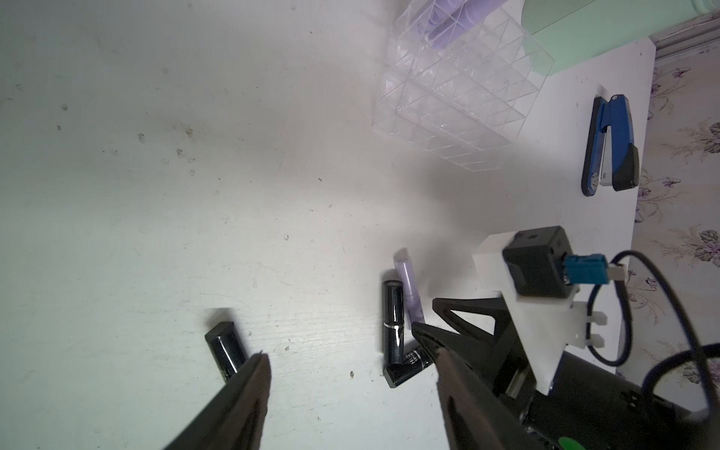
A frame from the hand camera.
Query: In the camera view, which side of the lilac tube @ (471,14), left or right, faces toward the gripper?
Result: left
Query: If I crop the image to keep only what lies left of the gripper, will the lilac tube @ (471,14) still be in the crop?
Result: no
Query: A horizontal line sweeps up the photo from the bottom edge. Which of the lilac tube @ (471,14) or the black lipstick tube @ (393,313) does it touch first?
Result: the black lipstick tube
